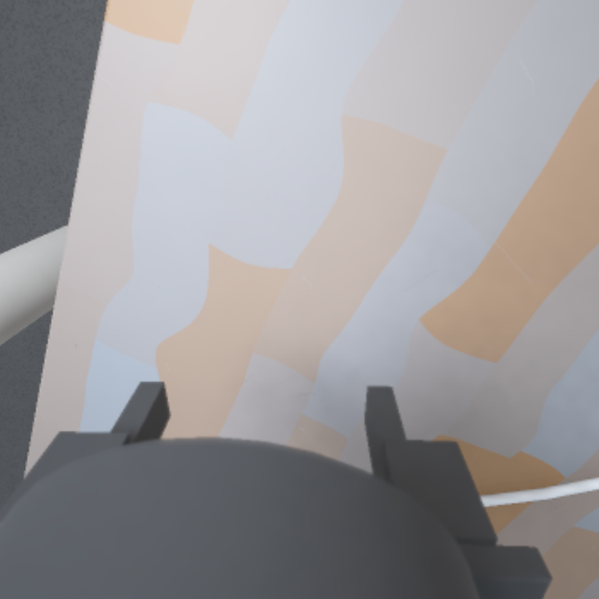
[request] Is the gripper more to the left than the point at (391, 153) is?
[A] No
[B] Yes
[reply] [B]
[request] Suppose you drive the end effector forward by 1.6 in. Would you still come up short of the point at (391, 153)?
[A] No
[B] Yes
[reply] [B]
[request] Say how the jaws should travel, in their own frame, to arrive at the point at (286, 245). In inches, please.
[reply] Right: 0.1 in, up: 0.8 in and forward: 3.2 in.
